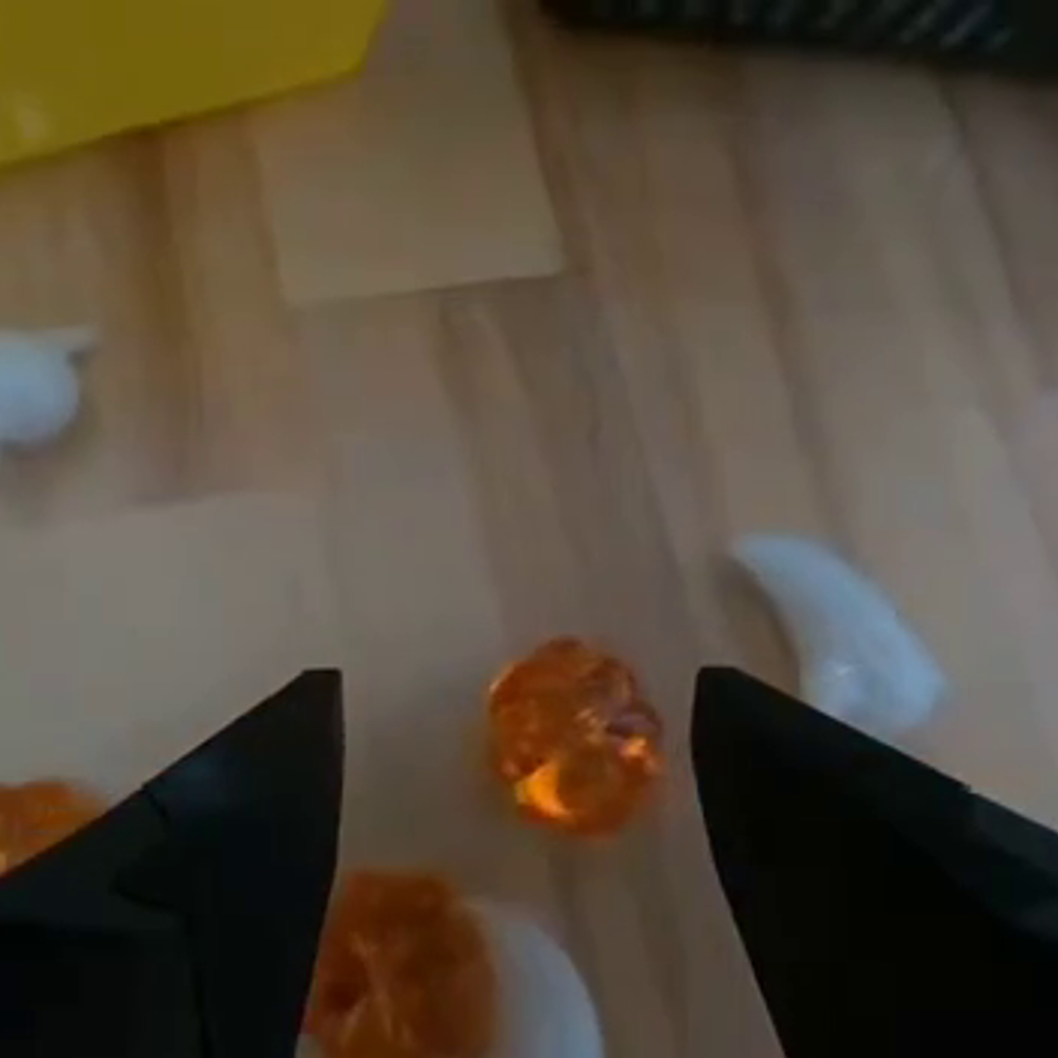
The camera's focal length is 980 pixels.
How wide should I open the fingers to get around the small round orange trinket at <572, 716>? No need to be exact. Reply in plain English. It's about 2 centimetres across.
Need depth of the small round orange trinket at <572, 716> from the camera. No need to be exact. Reply in plain English. I'd say 12 centimetres.
